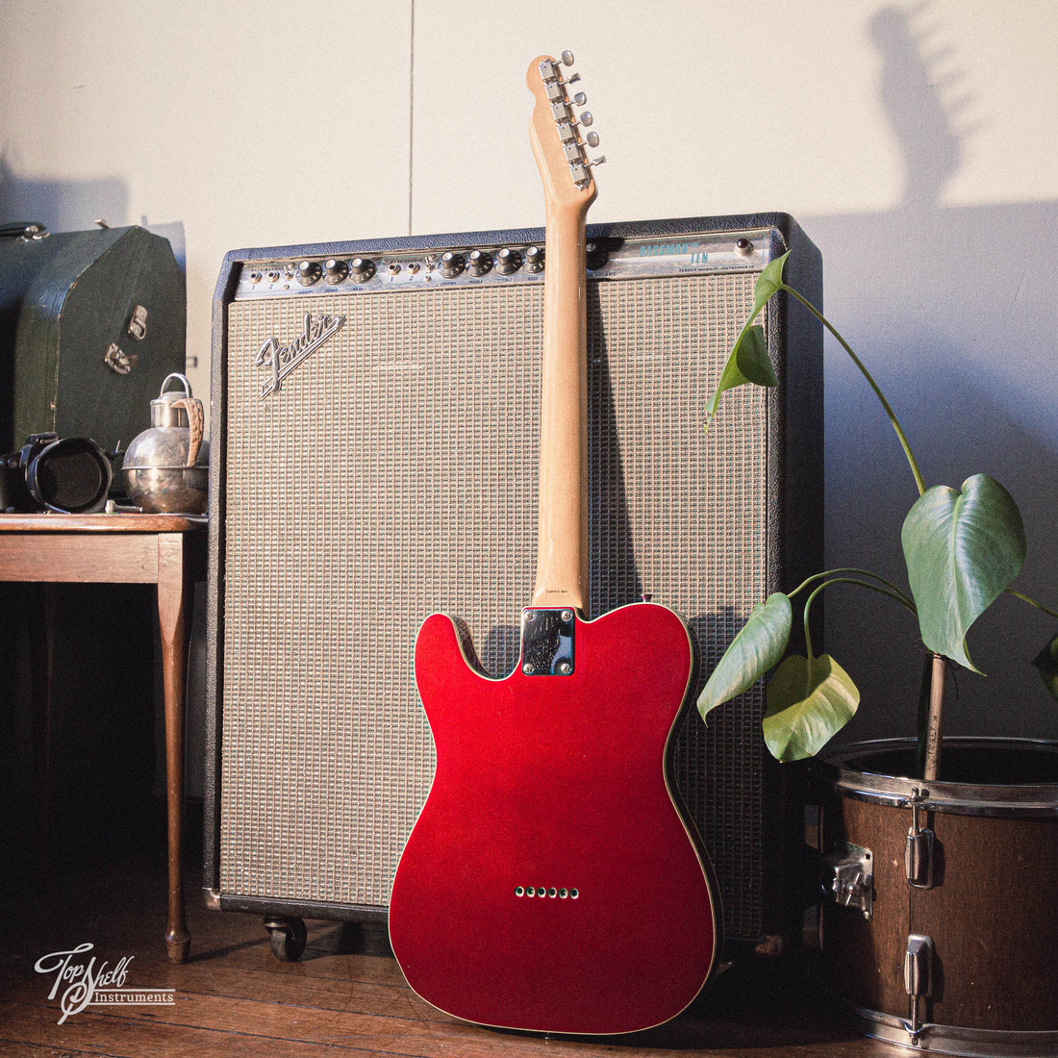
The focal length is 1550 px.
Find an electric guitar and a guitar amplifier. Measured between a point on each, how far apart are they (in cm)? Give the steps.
Electric guitar: at (560, 742), depth ≈ 153.6 cm
Guitar amplifier: at (454, 526), depth ≈ 167.7 cm
Offset in the image plane ≈ 24.1 cm
Depth offset = 167.7 − 153.6 = 14.1 cm
Distance = √(offset in the image plane² + depth offset²) = √(24.1² + 14.1²) = 27.9 cm
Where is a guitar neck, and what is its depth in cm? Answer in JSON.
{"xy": [561, 369], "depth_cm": 161.8}
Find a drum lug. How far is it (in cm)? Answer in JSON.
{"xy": [918, 976], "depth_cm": 150.5}
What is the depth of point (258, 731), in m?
1.73
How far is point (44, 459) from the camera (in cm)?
193.9
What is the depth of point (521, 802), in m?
1.54
